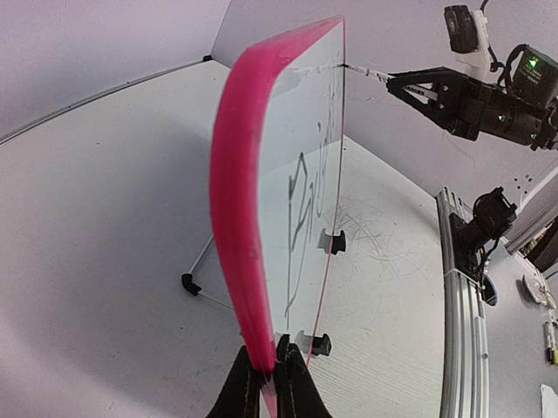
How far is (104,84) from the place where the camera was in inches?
18.90

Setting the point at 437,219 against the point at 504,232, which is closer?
the point at 504,232

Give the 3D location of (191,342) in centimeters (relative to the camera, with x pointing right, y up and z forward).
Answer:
(-7.6, -13.3, 25.6)

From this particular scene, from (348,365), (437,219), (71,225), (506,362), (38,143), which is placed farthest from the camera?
(437,219)

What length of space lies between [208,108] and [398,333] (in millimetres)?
506

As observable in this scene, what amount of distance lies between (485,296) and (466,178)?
12.72 inches

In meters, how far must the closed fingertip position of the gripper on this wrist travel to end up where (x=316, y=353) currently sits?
0.229

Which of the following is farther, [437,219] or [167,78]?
[437,219]

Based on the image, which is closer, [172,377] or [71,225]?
[172,377]

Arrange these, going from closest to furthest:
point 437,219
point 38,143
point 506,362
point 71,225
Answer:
point 71,225 → point 38,143 → point 506,362 → point 437,219

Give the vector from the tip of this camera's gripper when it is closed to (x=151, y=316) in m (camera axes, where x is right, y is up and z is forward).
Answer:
(-0.116, -0.058, 0.164)

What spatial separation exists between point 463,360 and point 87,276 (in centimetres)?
51.5

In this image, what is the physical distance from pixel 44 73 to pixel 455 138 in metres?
0.856

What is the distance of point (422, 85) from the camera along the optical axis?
288 millimetres

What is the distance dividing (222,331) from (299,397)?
23.6 cm

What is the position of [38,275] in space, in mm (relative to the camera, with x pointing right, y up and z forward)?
(-231, -72, 227)

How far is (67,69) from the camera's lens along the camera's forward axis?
376mm

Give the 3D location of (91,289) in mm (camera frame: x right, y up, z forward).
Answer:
(-177, -84, 247)

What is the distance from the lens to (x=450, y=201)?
2.207 ft

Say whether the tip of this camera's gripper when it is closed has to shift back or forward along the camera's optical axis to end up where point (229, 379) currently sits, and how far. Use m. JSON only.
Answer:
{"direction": "back", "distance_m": 0.023}

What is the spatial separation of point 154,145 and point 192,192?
0.343 ft

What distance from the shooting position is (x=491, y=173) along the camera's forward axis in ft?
2.051

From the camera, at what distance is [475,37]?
225 millimetres

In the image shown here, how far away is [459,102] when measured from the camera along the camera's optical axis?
0.854 ft

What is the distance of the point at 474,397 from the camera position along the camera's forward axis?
0.993ft

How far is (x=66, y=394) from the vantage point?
0.565 feet

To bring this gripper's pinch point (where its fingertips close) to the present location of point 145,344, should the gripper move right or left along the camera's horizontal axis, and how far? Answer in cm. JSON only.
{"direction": "left", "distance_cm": 11.7}
